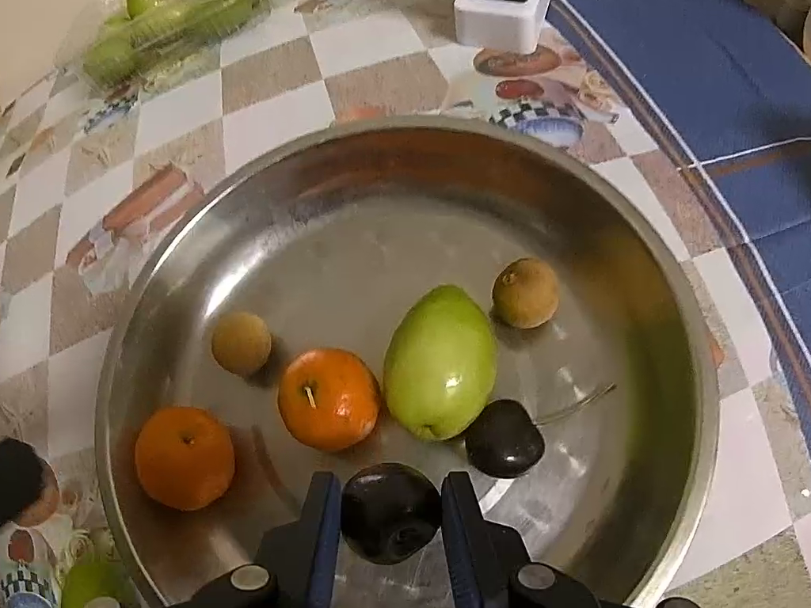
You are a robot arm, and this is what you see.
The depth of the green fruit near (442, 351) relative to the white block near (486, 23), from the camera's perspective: closer.
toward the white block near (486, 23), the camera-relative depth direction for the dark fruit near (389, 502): farther
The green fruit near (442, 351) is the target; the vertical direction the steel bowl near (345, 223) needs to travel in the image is down.
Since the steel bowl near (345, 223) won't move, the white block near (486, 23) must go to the left in the image to meet it.
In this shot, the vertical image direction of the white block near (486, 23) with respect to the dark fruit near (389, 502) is up.
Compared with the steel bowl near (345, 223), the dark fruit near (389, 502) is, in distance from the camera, closer.
